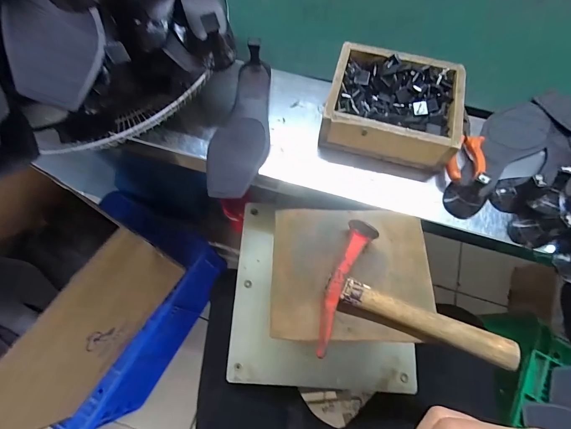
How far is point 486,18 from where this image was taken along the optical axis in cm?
65.1

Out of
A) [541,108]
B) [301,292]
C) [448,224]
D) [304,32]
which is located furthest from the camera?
[304,32]

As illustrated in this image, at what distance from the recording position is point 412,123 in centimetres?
41.3

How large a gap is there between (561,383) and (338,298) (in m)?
0.513

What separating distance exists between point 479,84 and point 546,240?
455mm

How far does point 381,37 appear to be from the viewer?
76.1cm

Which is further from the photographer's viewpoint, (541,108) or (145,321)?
(145,321)

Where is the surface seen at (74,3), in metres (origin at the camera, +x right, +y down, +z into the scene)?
(-0.233, -0.234, 0.330)

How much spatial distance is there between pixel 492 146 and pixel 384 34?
469 millimetres

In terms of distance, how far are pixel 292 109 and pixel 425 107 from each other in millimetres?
193

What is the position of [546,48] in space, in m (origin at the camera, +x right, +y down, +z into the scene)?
(0.505, -0.320, 0.576)

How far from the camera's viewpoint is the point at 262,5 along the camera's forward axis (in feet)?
2.282

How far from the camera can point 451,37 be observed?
70.1 cm

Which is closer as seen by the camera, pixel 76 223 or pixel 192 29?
pixel 192 29

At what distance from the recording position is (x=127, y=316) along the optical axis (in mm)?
719

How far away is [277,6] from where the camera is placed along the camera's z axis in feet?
2.333

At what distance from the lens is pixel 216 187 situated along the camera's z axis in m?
0.427

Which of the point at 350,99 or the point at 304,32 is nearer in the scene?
the point at 350,99

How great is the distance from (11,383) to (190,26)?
62.4 cm

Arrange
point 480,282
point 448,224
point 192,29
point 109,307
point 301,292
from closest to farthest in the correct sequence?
point 301,292 → point 192,29 → point 448,224 → point 109,307 → point 480,282

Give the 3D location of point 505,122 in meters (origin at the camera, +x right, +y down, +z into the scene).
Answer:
(0.342, -0.143, 0.464)

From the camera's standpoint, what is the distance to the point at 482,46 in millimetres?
667

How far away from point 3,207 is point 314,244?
692mm
